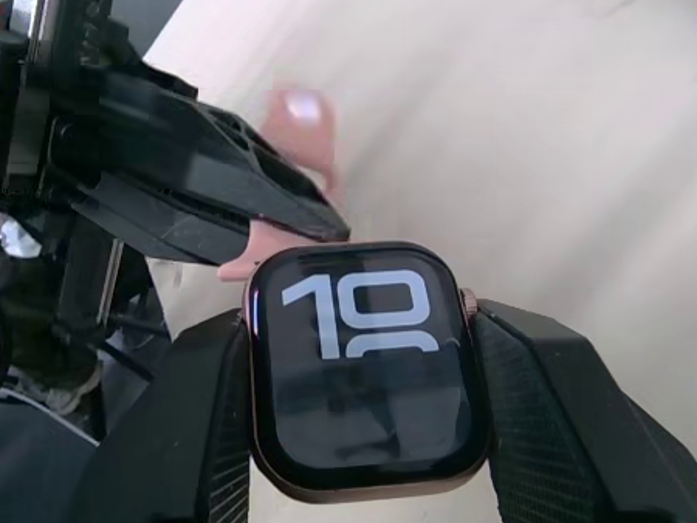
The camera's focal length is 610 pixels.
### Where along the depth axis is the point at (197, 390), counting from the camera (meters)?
0.073 meters

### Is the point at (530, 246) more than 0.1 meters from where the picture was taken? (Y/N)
Y

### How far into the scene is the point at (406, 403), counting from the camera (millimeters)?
88 millimeters

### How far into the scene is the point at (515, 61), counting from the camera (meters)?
0.227 meters

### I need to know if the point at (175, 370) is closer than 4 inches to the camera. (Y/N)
Y

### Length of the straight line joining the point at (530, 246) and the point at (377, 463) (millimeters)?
118 millimeters

